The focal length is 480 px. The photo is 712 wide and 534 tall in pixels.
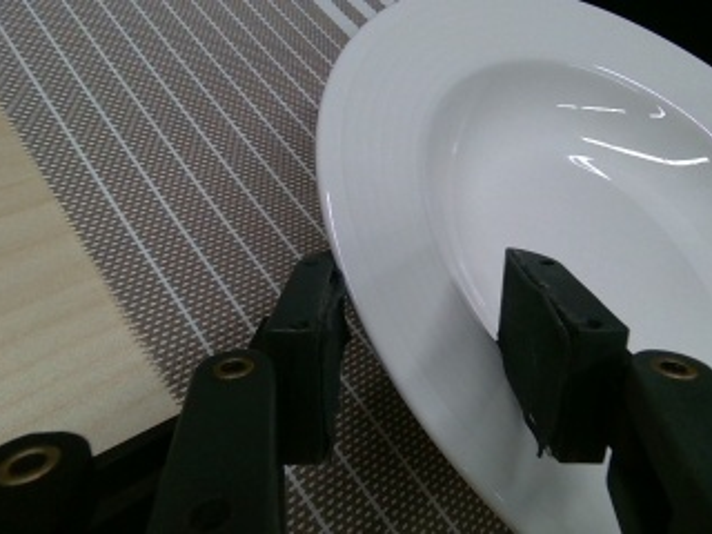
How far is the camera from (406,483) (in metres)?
0.12

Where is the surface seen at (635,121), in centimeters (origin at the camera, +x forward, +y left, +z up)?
(18.5, -11.1, 5.8)

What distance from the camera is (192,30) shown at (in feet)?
0.69

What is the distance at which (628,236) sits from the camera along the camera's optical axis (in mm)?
176

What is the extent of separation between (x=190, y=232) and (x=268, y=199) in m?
0.03

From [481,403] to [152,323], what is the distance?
0.09 metres

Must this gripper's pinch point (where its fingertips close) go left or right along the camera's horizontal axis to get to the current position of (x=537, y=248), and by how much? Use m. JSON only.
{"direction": "right", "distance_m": 0.046}

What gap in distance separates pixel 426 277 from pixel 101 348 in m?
0.08

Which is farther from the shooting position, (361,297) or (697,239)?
(697,239)

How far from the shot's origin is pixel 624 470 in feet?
0.22

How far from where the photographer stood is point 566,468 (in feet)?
0.27

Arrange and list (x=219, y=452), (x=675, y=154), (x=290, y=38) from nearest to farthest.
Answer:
(x=219, y=452)
(x=675, y=154)
(x=290, y=38)

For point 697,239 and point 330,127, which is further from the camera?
point 697,239

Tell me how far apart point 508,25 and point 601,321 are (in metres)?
0.14

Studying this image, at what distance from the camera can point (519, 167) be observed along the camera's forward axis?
17.4 cm

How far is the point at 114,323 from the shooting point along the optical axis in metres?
0.13

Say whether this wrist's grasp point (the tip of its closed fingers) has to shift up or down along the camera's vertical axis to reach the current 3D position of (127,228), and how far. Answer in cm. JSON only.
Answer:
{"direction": "up", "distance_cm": 1.9}

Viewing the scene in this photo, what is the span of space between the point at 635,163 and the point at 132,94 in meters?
0.19

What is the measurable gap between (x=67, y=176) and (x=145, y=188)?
21mm

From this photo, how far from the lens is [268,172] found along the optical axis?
0.17 metres

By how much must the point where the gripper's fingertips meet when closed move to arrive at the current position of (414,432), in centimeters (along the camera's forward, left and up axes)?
(1.9, 0.0, -3.8)

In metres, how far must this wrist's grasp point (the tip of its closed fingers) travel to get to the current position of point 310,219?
0.07

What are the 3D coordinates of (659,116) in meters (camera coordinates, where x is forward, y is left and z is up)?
(0.184, -0.121, 0.060)

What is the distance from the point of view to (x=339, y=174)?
100 mm

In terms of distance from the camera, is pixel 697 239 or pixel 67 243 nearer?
pixel 67 243

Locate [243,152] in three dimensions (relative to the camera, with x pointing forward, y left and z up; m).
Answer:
(0.176, 0.040, 0.041)

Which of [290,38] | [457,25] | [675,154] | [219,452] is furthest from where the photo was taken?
[290,38]
